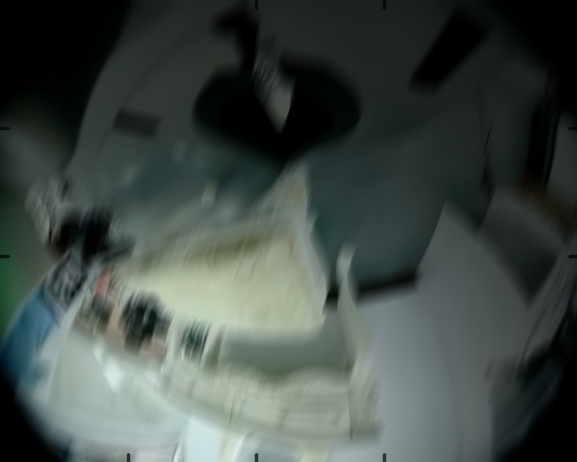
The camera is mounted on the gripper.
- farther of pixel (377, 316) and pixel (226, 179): Pixel (377, 316).
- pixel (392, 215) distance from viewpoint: 0.50 metres.
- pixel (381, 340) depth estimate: 0.54 metres.
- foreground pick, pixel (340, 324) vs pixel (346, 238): Pixel (346, 238).
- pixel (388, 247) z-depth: 0.61 metres.
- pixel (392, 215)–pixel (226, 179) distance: 0.67 metres.
